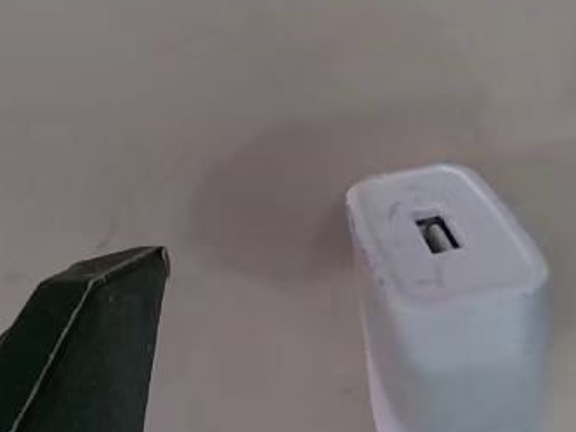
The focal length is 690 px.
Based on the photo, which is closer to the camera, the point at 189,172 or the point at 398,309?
the point at 398,309

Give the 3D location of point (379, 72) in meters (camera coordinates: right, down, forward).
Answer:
(0.015, -0.024, 0.114)

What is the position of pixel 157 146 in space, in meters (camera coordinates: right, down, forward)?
(-0.022, -0.012, 0.116)

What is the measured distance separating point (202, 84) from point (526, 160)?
0.200 ft

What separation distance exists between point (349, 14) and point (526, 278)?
5.2cm

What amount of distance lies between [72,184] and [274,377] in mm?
51

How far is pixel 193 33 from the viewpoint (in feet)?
0.355

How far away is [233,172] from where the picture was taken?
4.68 inches

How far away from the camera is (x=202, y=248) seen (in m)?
0.124

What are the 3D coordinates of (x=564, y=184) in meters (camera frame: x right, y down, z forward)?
(0.053, -0.006, 0.129)

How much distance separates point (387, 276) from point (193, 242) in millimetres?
46

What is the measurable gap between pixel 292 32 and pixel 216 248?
1.60 inches

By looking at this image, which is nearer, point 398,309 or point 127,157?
point 398,309

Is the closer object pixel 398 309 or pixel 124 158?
pixel 398 309

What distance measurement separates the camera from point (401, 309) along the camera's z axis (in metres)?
0.084

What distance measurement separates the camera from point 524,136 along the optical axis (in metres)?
0.123

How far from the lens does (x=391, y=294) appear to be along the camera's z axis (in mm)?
86

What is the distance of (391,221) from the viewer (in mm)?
99

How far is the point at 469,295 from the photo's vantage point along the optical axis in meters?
0.082

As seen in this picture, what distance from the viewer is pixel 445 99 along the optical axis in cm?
11.8

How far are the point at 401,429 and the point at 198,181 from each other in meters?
0.053
